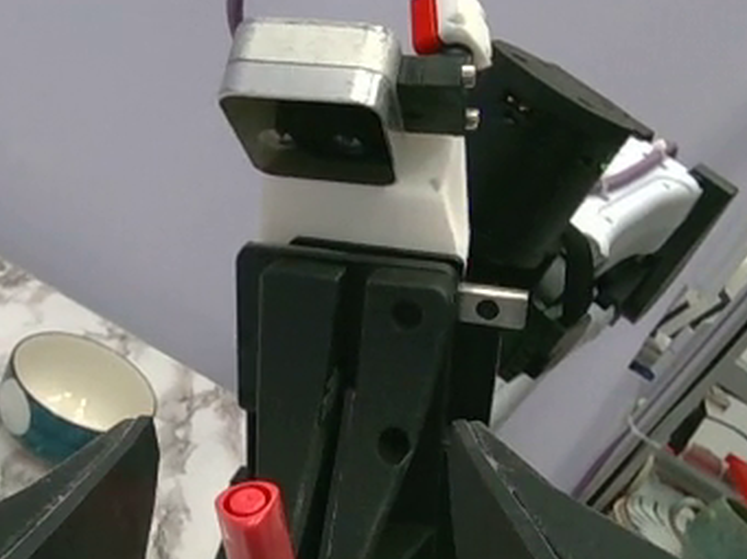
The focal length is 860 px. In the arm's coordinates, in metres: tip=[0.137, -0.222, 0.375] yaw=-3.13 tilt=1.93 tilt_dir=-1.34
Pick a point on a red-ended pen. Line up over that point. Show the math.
Red-ended pen: at (257, 544)
Where the gripper would land: (247, 521)
Error right in the image ~ 0.004 m
Error up in the image ~ 0.000 m
Image right, in the arm's axes = (cos(yaw), sin(yaw)) = (cos(-3.13), sin(-3.13)) = (-1.000, -0.012)
Image up, in the arm's axes = (-sin(yaw), cos(yaw)) = (0.012, -1.000)
Move = error right * image right + error up * image up = 0.004 * (-1.000, -0.012) + 0.000 * (0.012, -1.000) = (-0.004, 0.000) m
Goal = tip + move = (0.137, -0.222) + (-0.004, 0.000) = (0.133, -0.222) m
Length of the move = sqrt((-0.004)**2 + 0.000**2) = 0.004 m
Already lined up (within 0.02 m)? 0.004 < 0.02, so yes
